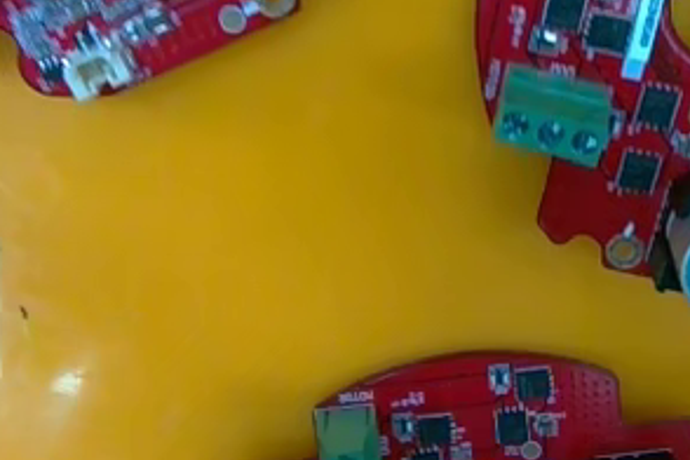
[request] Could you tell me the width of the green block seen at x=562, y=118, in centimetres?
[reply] Roughly 1.5 centimetres.
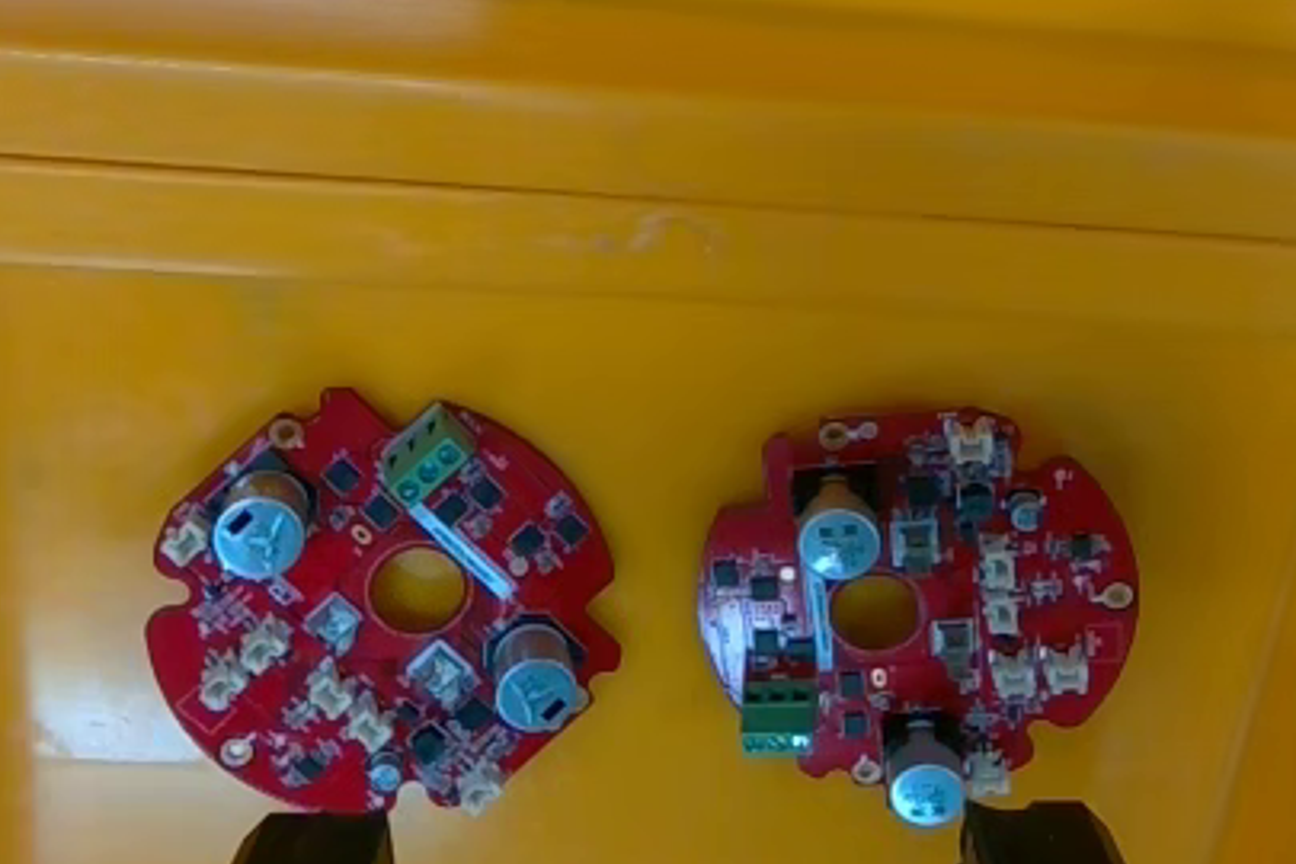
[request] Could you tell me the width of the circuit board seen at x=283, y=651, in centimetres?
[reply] Roughly 9.1 centimetres.
